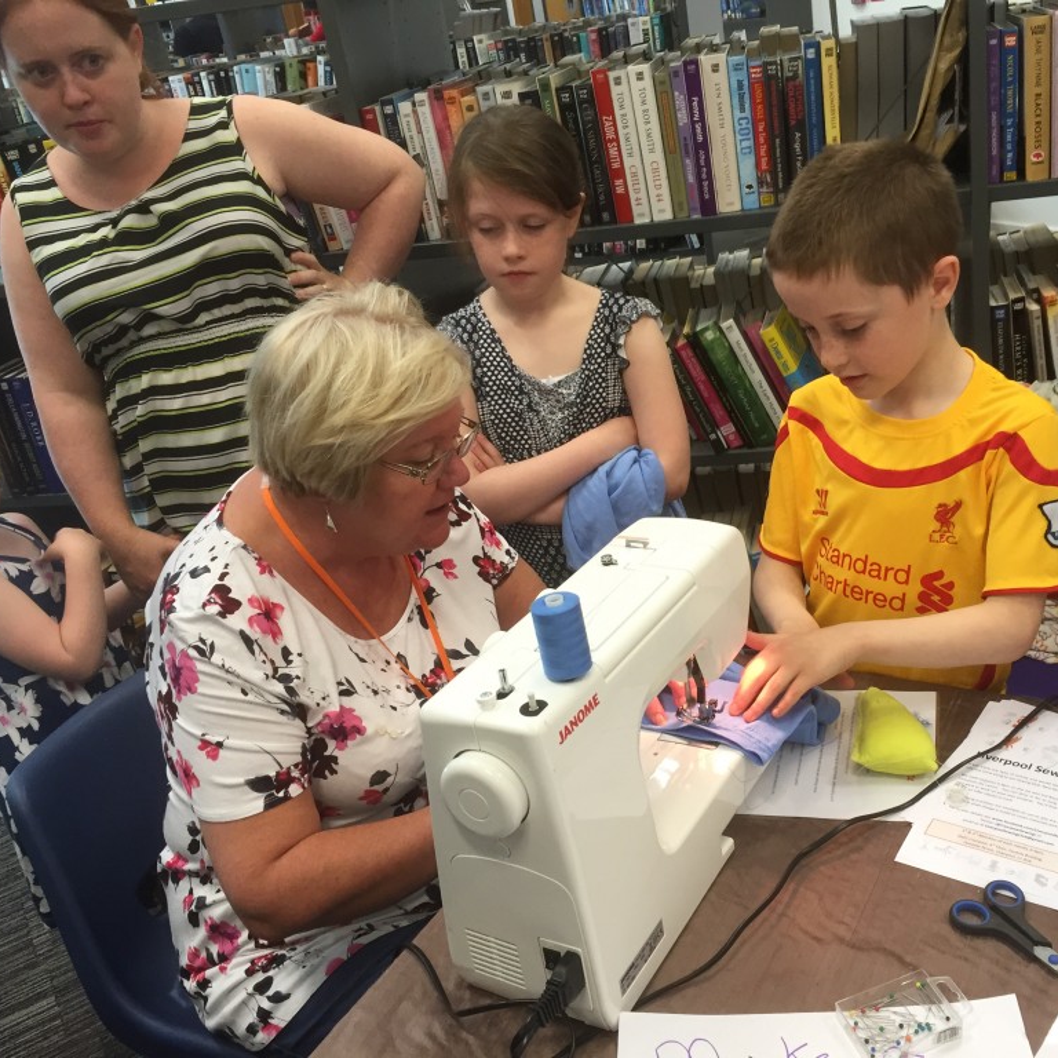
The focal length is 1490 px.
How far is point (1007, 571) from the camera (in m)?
1.519
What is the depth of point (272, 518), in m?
1.472
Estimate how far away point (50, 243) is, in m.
1.914
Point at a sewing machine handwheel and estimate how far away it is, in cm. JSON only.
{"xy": [484, 795], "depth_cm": 115.9}
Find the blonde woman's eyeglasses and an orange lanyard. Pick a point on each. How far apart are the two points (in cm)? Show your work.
Blonde woman's eyeglasses: at (440, 459), depth ≈ 142.3 cm
Orange lanyard: at (353, 605), depth ≈ 149.4 cm
Difference in the image plane ≈ 17.4 cm
Depth difference = 149.4 - 142.3 = 7.1 cm
Distance = √(difference in the image plane² + depth difference²) = √(17.4² + 7.1²) = 18.8 cm
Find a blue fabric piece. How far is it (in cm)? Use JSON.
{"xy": [761, 728], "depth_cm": 138.6}
